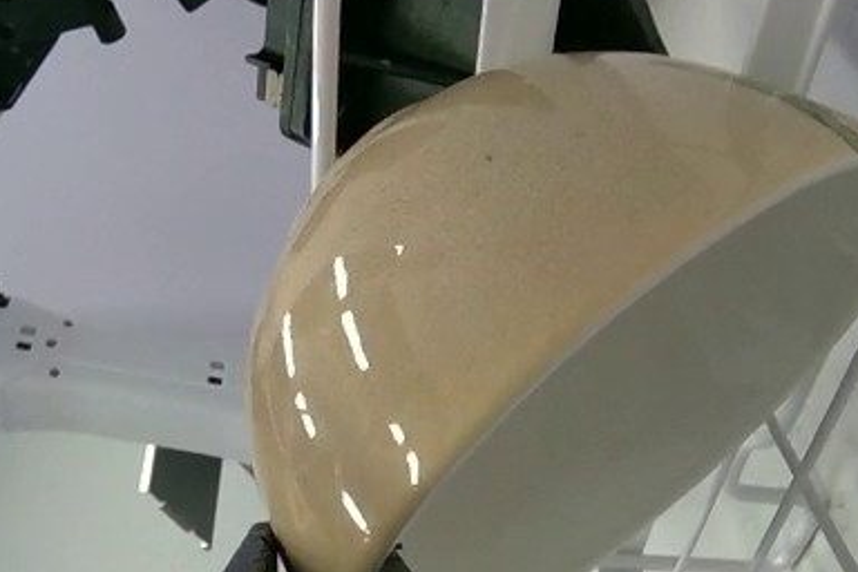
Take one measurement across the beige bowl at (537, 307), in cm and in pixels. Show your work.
Physical size ≈ 8.4 cm
Edges: (273, 530), (782, 93)
Apparent size = √((782 - 273)² + (530 - 93)²) = 671 px
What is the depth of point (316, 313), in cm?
11.2
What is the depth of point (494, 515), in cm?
19.2
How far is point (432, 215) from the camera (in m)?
0.10
